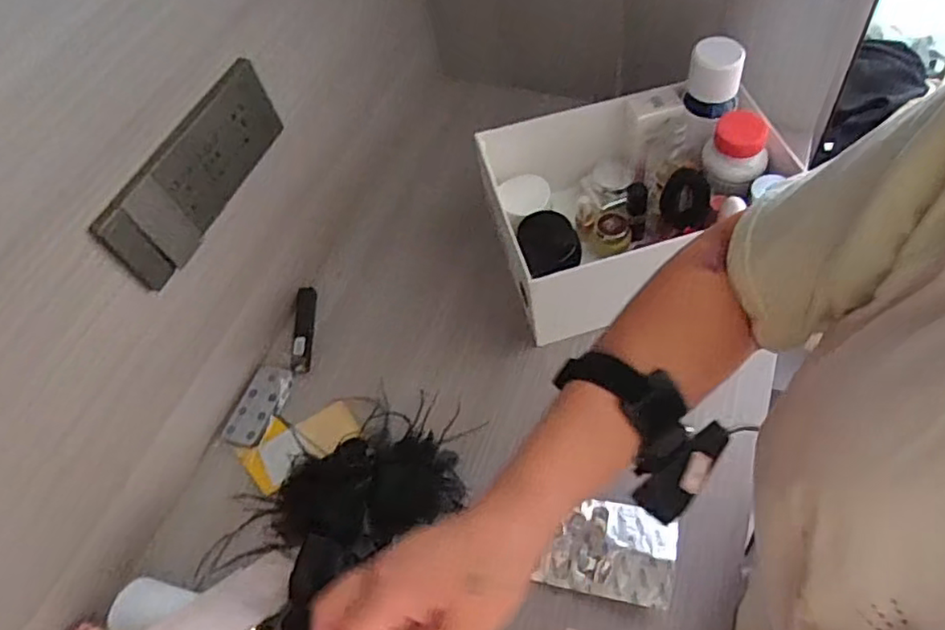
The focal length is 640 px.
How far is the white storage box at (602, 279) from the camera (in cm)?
67.3
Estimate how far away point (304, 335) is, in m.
0.671
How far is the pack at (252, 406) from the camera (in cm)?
63.2
